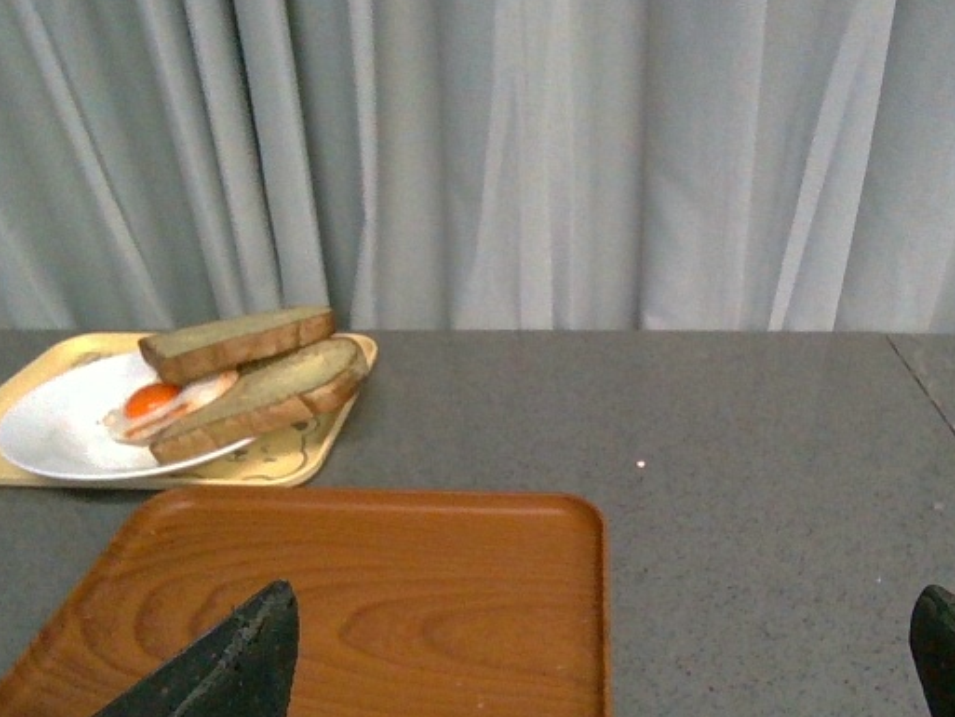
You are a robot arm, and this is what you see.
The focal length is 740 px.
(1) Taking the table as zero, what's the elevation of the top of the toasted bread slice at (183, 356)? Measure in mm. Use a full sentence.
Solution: Measured up from the table, the highest point of the toasted bread slice at (183, 356) is at 78 mm.
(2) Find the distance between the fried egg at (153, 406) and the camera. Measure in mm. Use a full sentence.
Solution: Along the camera's viewing axis, the fried egg at (153, 406) is 549 mm out.
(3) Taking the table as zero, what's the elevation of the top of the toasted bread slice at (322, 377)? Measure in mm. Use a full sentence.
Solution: The top of the toasted bread slice at (322, 377) is 57 mm above the table.
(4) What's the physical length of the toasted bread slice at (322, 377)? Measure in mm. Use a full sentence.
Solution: The overall length of the toasted bread slice at (322, 377) works out to 155 mm.
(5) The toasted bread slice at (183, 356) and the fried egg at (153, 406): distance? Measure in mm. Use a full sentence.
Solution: The Euclidean distance from the toasted bread slice at (183, 356) to the fried egg at (153, 406) measures 53 mm.
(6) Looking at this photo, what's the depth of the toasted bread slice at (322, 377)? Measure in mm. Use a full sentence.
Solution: Relative to the camera, the toasted bread slice at (322, 377) sits at a depth of 543 mm.
